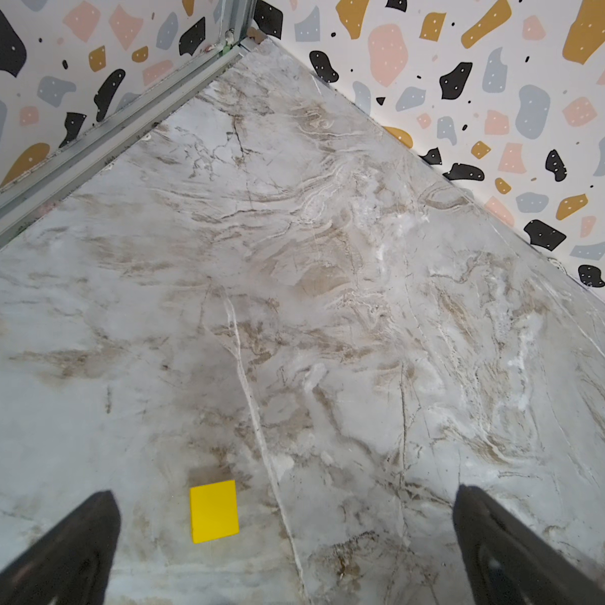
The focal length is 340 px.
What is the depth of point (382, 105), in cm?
48.6
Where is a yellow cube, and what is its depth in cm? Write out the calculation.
Location: (212, 498)
Edges: (191, 513), (237, 509)
Size in the image = sqrt((237 - 191)**2 + (513 - 509)**2) = 46 px
Real size ~ 2.9 cm
Distance = focal length * real size / size in the image = 340 * 2.9 / 46 = 21.4 cm
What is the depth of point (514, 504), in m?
0.322
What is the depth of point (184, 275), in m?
0.292
